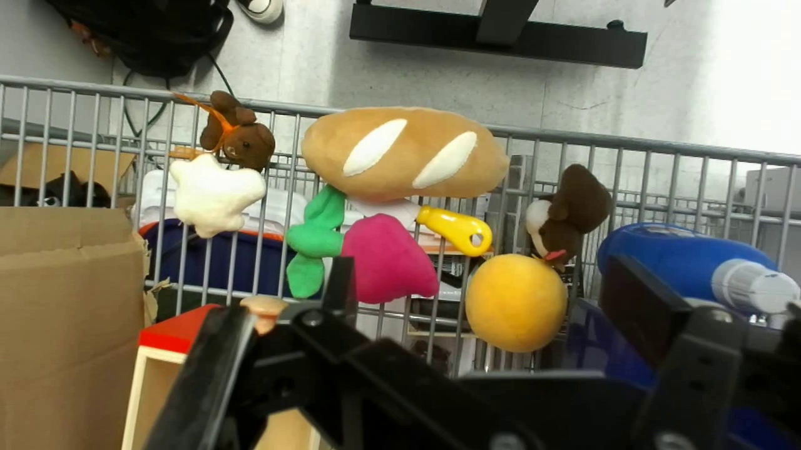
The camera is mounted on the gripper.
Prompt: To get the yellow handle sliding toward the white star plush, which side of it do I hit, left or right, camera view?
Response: right

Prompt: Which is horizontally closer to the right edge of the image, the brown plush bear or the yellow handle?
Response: the yellow handle

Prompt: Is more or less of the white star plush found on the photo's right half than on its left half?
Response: less

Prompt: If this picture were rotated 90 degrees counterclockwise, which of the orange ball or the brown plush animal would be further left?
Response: the brown plush animal

